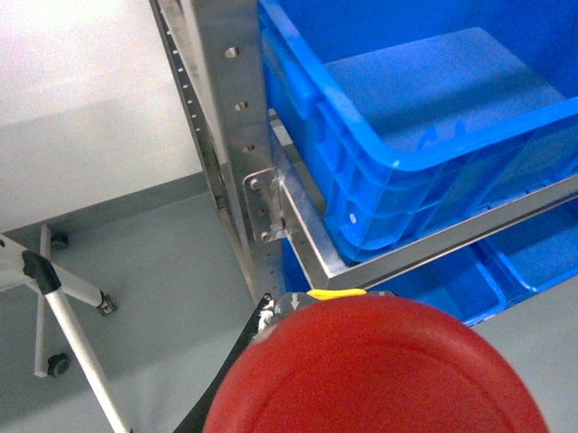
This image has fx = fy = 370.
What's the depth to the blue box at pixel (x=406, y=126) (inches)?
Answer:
about 20 inches
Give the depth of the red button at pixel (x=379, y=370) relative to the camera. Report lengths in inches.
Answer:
about 3 inches
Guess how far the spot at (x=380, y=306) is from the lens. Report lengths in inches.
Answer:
about 3 inches
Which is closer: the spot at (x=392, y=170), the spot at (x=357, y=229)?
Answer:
the spot at (x=392, y=170)
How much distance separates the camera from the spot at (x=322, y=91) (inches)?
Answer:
about 11 inches
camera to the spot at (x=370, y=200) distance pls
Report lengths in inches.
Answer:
about 12 inches
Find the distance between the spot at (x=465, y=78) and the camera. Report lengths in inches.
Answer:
about 22 inches
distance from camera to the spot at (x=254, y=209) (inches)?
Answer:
about 17 inches
